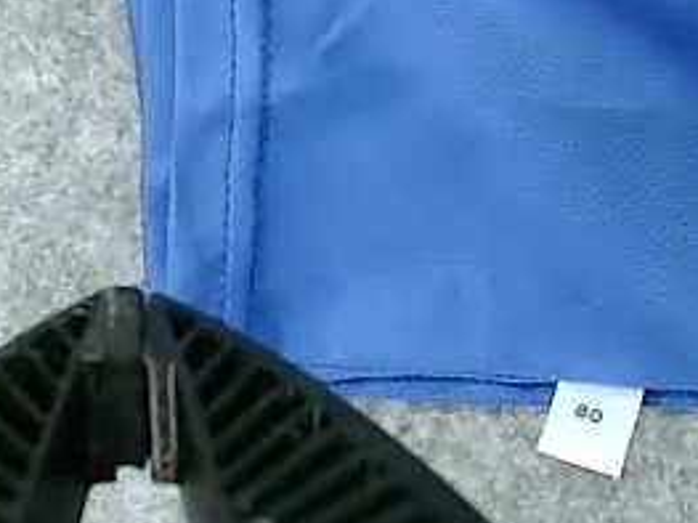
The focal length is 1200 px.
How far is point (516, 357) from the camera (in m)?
0.215
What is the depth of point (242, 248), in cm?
21.8
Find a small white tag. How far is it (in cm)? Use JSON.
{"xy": [587, 426], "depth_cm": 21.5}
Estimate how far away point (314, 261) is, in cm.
21.8
